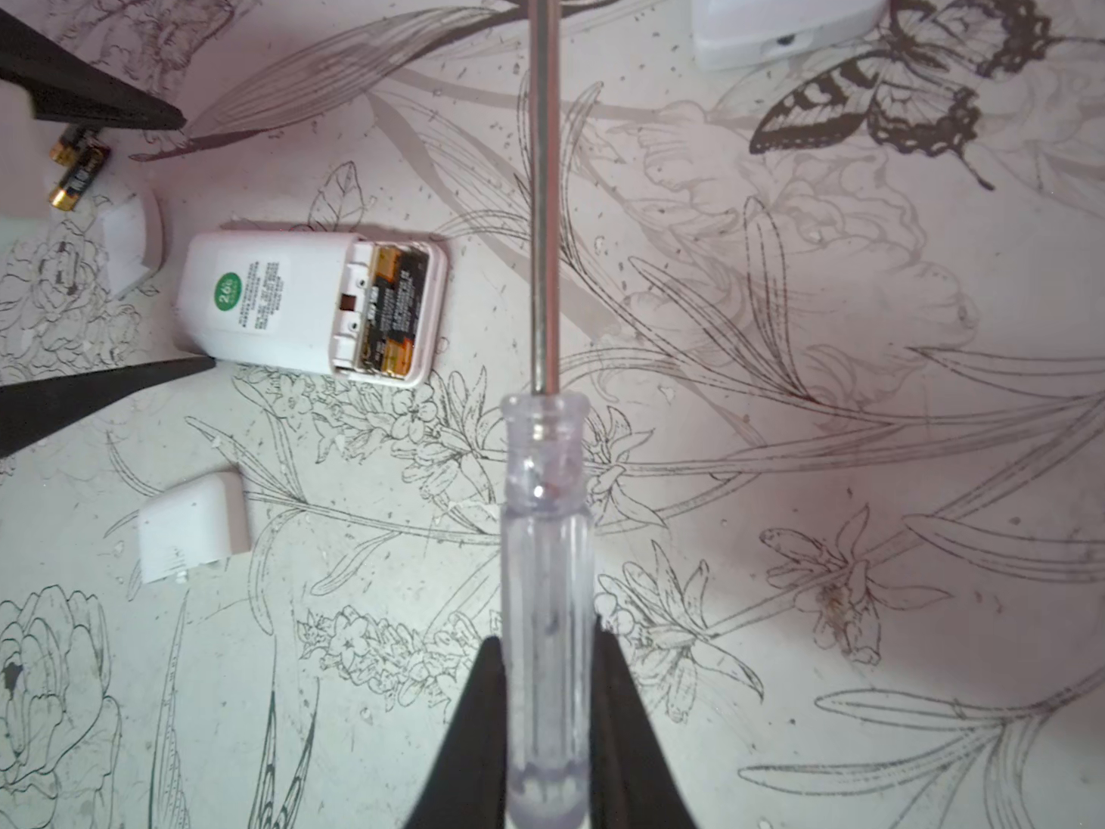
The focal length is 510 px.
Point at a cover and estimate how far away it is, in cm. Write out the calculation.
Position in the image: (193, 517)
Endpoints: (176, 486), (205, 564)
Apparent size = √((205 − 176)² + (564 − 486)²) = 83 px
True size ≈ 3.6 cm
Depth = focal length × true size / apparent size = 510 × 3.6 / 83 = 22.1 cm
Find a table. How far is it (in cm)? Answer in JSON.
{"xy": [932, 483], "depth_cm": 14.0}
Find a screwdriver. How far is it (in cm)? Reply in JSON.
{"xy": [547, 531], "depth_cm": 8.2}
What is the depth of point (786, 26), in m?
0.155
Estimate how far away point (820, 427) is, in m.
0.151
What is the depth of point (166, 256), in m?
0.261
